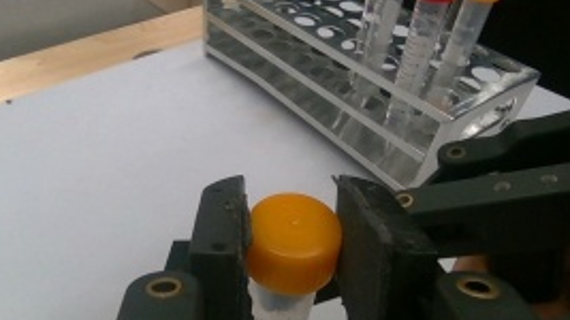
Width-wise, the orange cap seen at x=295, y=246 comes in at 0.6 inches.
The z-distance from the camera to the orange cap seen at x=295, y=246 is 3.3 inches.
